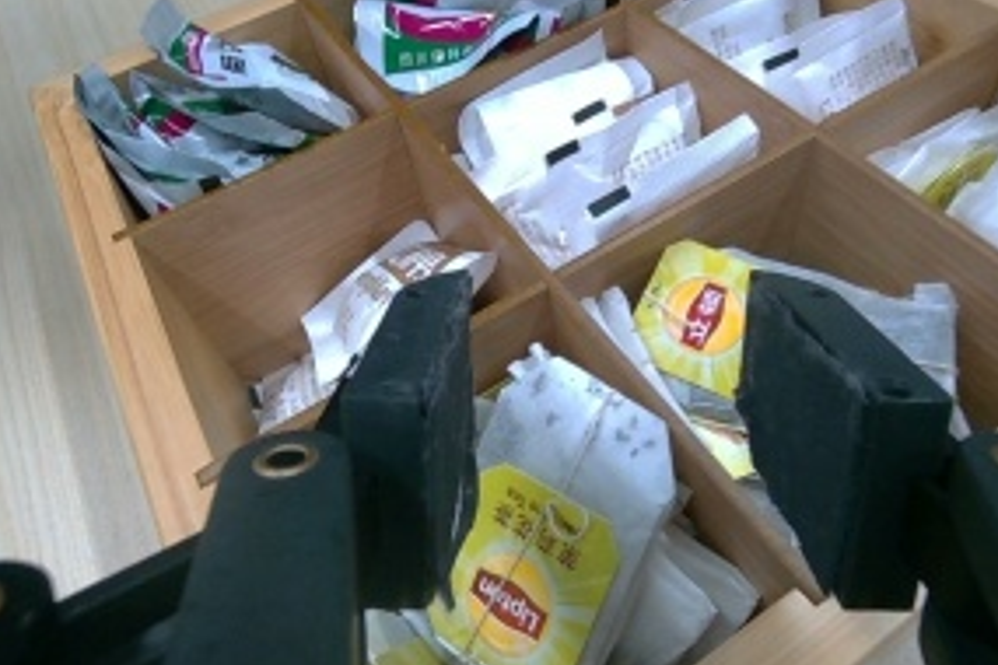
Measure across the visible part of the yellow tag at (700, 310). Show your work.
True span ≈ 2.7 cm
Endpoints: (676, 372), (724, 252)
Span in pixels = sqrt((724 - 676)^2 + (372 - 252)^2) = 129 px
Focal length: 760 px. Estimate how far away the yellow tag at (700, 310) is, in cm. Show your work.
Distance = focal length * true span / span in pixels = 760 * 2.7 / 129 = 15.9 cm
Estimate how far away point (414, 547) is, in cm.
7.4
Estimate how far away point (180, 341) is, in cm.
16.1
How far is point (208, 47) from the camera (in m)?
0.20
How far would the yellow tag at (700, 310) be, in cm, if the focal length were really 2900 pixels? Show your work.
Distance = focal length * true span / span in pixels = 2900 * 2.7 / 129 = 60.7 cm
